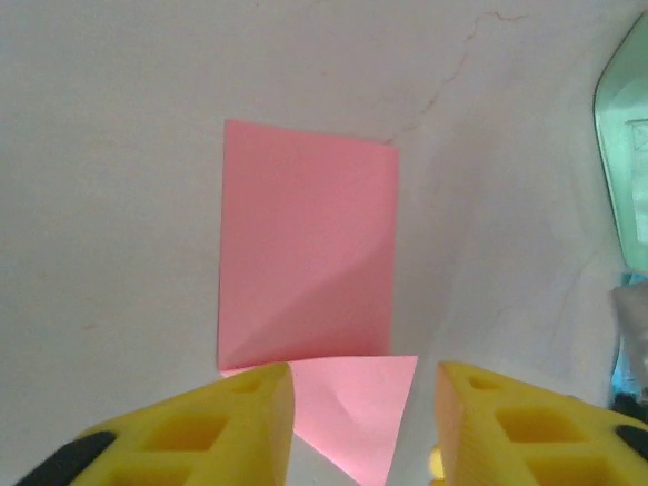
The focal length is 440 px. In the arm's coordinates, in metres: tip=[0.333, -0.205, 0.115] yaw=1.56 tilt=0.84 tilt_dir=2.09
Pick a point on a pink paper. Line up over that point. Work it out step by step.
Pink paper: pixel (351, 399)
Spot straight below the gripper: (181, 304)
Gap right in the picture ≈ 0.088 m
Gap up in the picture ≈ -0.067 m
Picture right, in the arm's axes = (cos(yaw), sin(yaw)) = (cos(1.56), sin(1.56)) = (0.011, 1.000)
Picture up, in the arm's axes = (-sin(yaw), cos(yaw)) = (-1.000, 0.011)
Move = gap right * picture right + gap up * picture up = 0.088 * (0.011, 1.000) + (-0.067) * (-1.000, 0.011) = (0.068, 0.087) m
Target = tip + move = (0.333, -0.205) + (0.068, 0.087) = (0.401, -0.118) m
Distance to move = sqrt(0.068^2 + 0.087^2) = 0.110 m
Lined up already (within 0.02 m)? 0.110 >= 0.02, so no
